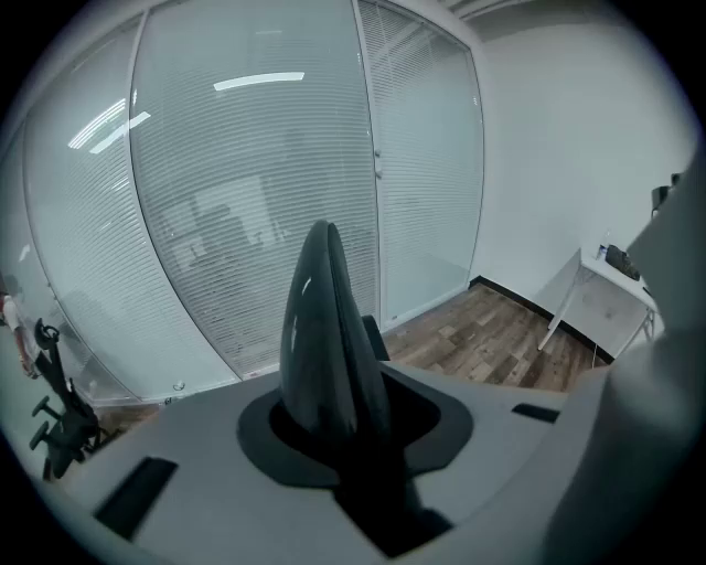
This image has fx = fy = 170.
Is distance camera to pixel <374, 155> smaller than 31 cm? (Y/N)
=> N.
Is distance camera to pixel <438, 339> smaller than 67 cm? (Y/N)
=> N.
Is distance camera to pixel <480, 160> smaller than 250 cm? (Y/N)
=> Y.
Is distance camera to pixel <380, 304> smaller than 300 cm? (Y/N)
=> Y.
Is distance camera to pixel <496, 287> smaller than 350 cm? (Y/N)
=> Y.
